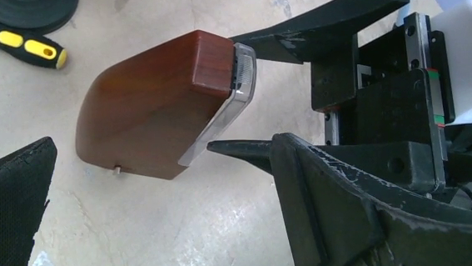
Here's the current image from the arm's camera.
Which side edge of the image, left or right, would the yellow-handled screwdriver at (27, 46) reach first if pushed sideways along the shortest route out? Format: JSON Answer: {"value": "left"}
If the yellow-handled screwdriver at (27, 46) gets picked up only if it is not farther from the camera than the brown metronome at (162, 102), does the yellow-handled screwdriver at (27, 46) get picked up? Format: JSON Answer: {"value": "no"}
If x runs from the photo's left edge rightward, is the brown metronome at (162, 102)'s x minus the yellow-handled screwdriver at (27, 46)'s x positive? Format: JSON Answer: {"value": "yes"}
